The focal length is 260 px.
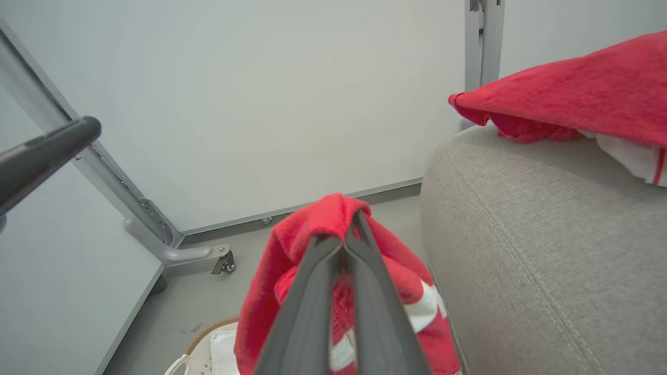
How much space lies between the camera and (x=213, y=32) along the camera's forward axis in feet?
1.735

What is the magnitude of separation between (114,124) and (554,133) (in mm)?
897

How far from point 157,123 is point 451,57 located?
2.399ft

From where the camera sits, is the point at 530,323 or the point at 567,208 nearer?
the point at 530,323

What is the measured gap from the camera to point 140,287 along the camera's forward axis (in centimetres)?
66.1

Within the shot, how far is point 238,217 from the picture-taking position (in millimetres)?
829

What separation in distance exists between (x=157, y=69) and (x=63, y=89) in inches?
9.97

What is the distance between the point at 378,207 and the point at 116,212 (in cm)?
72.1

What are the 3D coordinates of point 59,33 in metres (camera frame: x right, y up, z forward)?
(-0.591, 0.333, 0.509)

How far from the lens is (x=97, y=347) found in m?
0.526

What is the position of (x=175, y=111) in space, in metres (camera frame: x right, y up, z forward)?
(-0.390, 0.188, 0.626)

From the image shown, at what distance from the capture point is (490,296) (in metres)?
0.238

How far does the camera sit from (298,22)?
525 mm

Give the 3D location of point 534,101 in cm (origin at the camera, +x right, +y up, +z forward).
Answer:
(19.8, 8.4, 24.5)

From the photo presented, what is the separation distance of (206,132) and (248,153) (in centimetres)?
11.7

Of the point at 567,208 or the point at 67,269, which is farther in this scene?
the point at 67,269

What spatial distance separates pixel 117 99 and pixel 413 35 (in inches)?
27.99

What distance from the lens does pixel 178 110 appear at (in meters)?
0.626

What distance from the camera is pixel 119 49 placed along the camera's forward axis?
53.9 centimetres

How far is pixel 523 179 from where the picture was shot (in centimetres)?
26.7

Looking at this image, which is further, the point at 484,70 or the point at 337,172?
the point at 337,172

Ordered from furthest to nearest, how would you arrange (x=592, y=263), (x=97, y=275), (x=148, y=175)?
(x=148, y=175), (x=97, y=275), (x=592, y=263)

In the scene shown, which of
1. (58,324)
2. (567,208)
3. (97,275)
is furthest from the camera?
(97,275)
